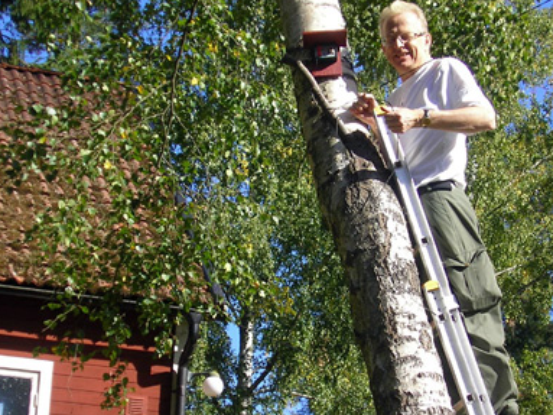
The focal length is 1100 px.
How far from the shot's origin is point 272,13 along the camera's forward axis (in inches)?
438

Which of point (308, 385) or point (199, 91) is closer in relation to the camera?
point (199, 91)

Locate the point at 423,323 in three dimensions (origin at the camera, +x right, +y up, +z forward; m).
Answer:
(0.42, -0.33, 3.13)

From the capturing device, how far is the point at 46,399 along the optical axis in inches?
375

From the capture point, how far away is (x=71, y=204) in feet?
19.6

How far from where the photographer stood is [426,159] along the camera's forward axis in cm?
405

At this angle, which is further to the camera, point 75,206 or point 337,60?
point 75,206

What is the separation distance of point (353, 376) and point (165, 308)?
10.9 metres

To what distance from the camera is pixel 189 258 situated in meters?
6.21

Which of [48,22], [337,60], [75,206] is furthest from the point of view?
[48,22]

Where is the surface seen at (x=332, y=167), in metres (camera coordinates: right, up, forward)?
(0.18, 0.13, 3.47)

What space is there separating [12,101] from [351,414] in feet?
24.2

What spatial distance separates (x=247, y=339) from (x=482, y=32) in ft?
27.8

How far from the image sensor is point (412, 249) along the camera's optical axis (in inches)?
130

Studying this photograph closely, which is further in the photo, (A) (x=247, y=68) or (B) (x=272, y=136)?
(B) (x=272, y=136)

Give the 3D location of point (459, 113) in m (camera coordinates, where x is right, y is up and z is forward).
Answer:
(0.62, 0.32, 3.72)

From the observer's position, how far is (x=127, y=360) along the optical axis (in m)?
9.92

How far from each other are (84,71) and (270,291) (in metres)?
1.79

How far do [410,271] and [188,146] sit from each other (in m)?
4.03

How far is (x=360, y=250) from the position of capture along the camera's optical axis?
3238 mm

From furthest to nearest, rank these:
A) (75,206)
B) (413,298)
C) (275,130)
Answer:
(275,130), (75,206), (413,298)

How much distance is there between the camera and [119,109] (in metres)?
6.38

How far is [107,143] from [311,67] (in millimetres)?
2453
